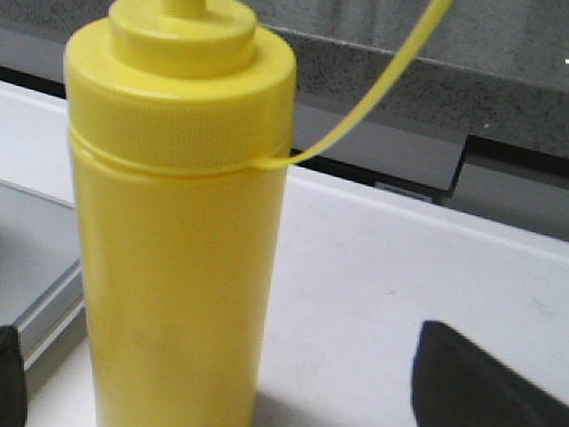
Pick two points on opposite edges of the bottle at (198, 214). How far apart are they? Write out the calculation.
Actual span: about 5.5 cm
Endpoints: (78, 214), (279, 214)
Span in the image = 279 - 78 = 201 px
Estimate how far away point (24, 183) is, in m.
0.394
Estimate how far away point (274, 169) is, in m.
0.145
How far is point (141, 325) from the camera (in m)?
0.168
